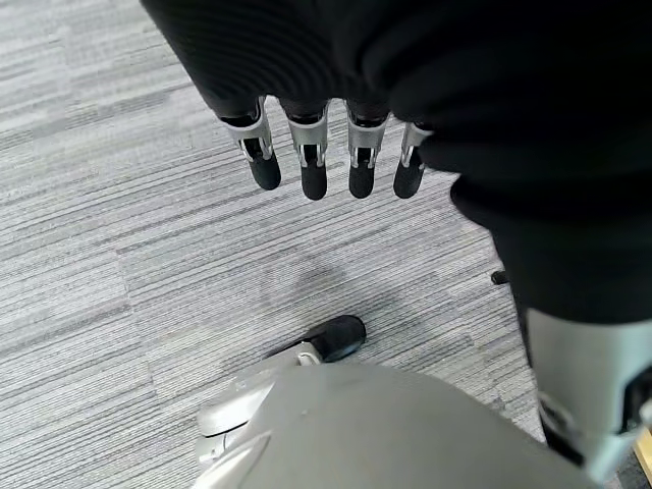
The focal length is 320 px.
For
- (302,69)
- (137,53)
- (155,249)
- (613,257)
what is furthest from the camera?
(137,53)

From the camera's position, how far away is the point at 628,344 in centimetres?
6.3

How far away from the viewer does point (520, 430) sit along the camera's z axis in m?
0.11

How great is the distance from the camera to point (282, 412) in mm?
173

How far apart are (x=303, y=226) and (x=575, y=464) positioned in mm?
535

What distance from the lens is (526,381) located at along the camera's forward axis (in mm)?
568

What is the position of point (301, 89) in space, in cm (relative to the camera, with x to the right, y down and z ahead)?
(-0.9, -4.6, 8.5)

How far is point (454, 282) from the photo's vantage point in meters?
0.59

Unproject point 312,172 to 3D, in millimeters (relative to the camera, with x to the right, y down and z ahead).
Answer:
(-12, -51, 180)

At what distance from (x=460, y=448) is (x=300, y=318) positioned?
0.47 metres

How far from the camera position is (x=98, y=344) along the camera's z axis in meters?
0.52

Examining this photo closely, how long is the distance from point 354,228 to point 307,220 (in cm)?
8.9

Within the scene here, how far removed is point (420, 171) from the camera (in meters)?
0.17

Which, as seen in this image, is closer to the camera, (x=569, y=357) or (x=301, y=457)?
(x=569, y=357)

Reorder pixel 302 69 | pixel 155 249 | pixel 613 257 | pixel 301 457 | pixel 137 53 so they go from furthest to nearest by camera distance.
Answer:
pixel 137 53 → pixel 155 249 → pixel 301 457 → pixel 302 69 → pixel 613 257

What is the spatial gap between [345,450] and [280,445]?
0.115 ft

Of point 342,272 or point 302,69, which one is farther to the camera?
point 342,272

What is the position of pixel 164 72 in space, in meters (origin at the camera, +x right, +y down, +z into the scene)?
(-0.334, -0.376, 0.633)

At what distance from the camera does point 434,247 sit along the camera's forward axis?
606mm

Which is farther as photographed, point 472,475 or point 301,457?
point 301,457

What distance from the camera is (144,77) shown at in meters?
0.63

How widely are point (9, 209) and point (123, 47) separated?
0.38 meters

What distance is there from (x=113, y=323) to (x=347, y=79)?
598 millimetres
